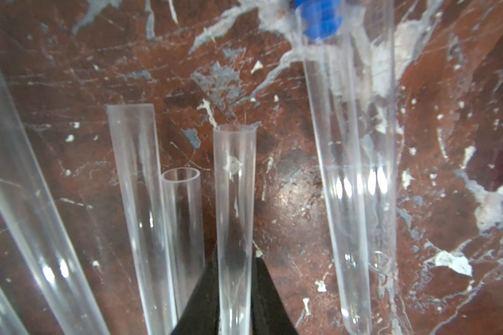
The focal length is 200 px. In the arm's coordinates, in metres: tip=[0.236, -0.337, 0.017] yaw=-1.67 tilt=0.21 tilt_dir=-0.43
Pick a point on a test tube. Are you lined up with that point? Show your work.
Test tube: at (179, 180)
Going straight down, the gripper lands at: (234, 260)
Offset right in the image ≈ -0.023 m
Offset up in the image ≈ 0.041 m
Image right, in the arm's axes = (cos(yaw), sin(yaw)) = (cos(-1.67), sin(-1.67)) = (-0.099, -0.995)
Image up, in the arm's axes = (-sin(yaw), cos(yaw)) = (0.995, -0.099)
Move = offset right · image right + offset up · image up = -0.023 · (-0.099, -0.995) + 0.041 · (0.995, -0.099) = (0.043, 0.019) m
Goal = tip + move = (0.236, -0.337) + (0.043, 0.019) = (0.279, -0.318) m
Distance to move = √(0.043² + 0.019²) = 0.047 m
Lined up (within 0.02 m)? 0.047 ≥ 0.02, so no
